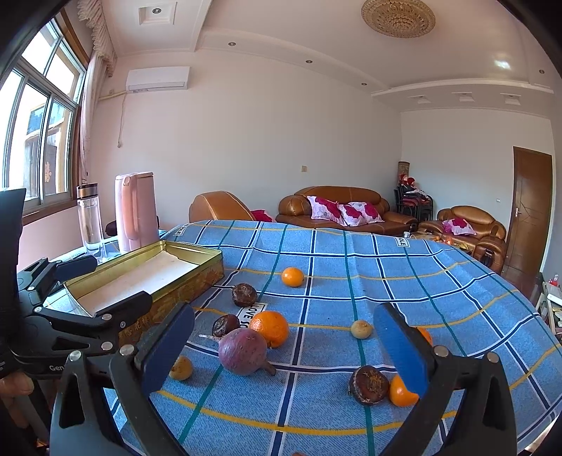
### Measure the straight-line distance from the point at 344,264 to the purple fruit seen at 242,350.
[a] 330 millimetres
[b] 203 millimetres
a

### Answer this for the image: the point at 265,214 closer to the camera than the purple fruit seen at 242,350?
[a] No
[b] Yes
a

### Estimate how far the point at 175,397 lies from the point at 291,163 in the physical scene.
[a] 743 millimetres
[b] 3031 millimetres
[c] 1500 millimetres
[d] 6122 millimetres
b

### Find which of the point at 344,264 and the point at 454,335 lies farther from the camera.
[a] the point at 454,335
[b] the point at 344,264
b

